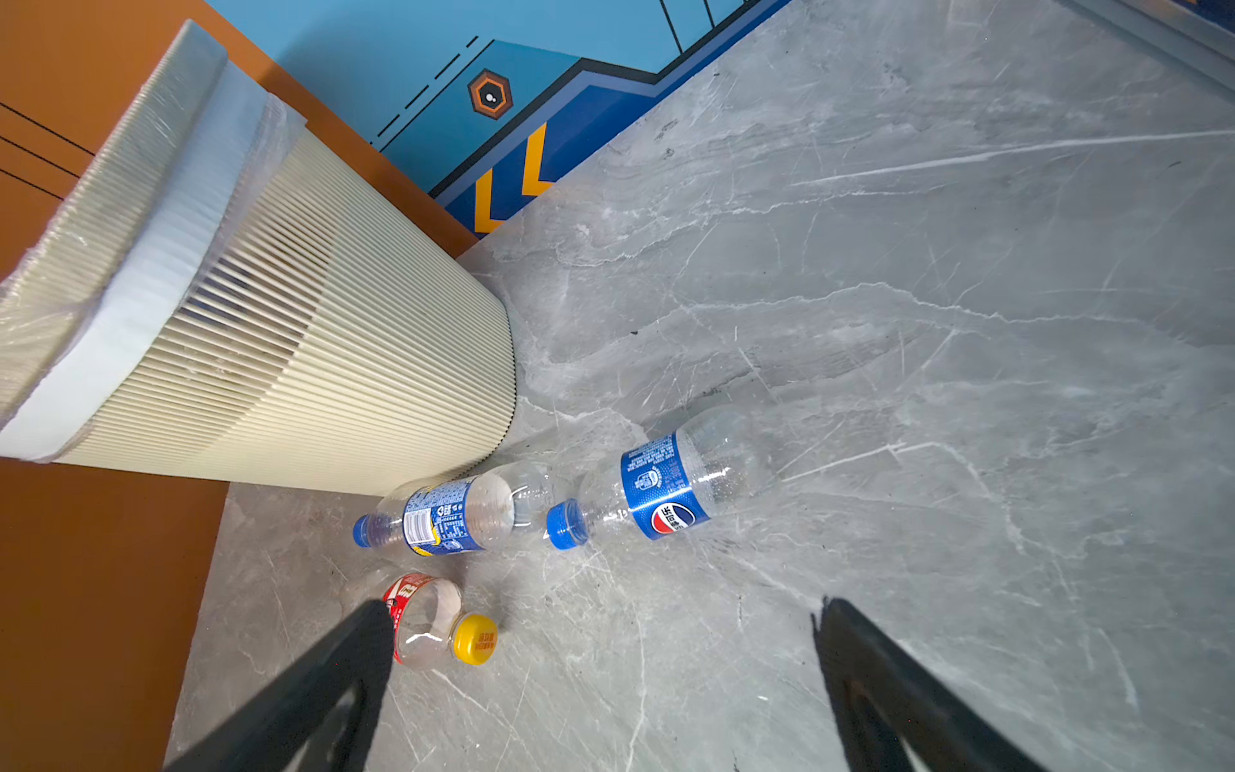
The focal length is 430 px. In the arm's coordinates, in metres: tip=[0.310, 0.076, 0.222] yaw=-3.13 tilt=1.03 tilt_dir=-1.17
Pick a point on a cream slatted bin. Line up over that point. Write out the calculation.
Cream slatted bin: pixel (301, 374)
Spot straight below the gripper: (788, 606)
Gap right in the image ≈ -0.231 m
Gap up in the image ≈ 0.123 m
Image right, in the arm's axes = (cos(yaw), sin(yaw)) = (cos(-3.13), sin(-3.13)) = (-1.000, -0.012)
Image up, in the arm's axes = (-sin(yaw), cos(yaw)) = (0.012, -1.000)
Move = gap right × image right + gap up × image up = -0.231 × (-1.000, -0.012) + 0.123 × (0.012, -1.000) = (0.232, -0.120) m
New position = tip + move = (0.310, 0.076) + (0.232, -0.120) = (0.542, -0.044) m
Length of the move = √(0.232² + (-0.120)²) = 0.261 m
Already lined up (within 0.02 m)? 0.261 ≥ 0.02, so no
